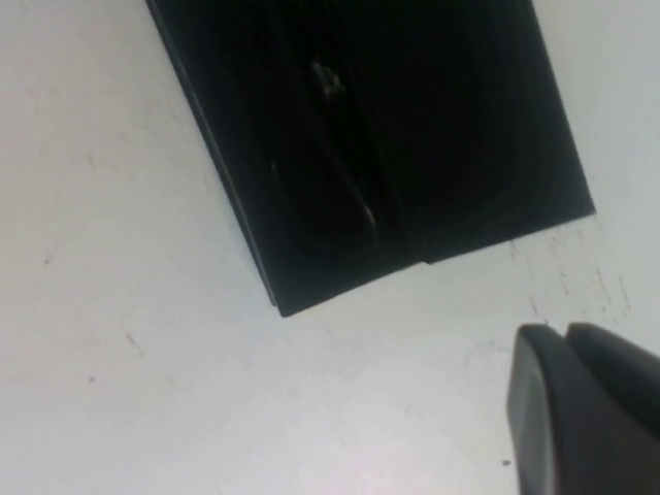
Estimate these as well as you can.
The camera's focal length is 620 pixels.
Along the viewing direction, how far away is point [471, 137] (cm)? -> 24.1
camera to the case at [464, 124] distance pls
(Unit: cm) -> 24.0
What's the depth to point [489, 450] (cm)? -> 30.3
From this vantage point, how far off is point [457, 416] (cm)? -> 29.8
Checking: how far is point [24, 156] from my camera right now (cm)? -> 25.5
